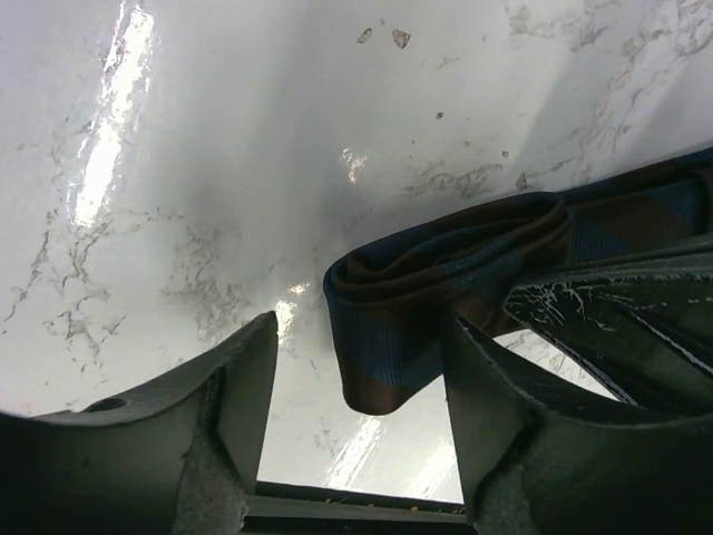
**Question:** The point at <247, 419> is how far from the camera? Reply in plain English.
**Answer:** 10.9 cm, roughly.

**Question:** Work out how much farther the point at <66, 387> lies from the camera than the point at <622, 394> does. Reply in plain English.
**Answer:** Looks like 2.0 cm.

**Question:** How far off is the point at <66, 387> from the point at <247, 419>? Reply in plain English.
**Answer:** Around 8.6 cm, point to point.

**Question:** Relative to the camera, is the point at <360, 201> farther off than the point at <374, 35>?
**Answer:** Yes

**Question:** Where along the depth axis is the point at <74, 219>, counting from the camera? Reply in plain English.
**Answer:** Looks like 13.0 cm.

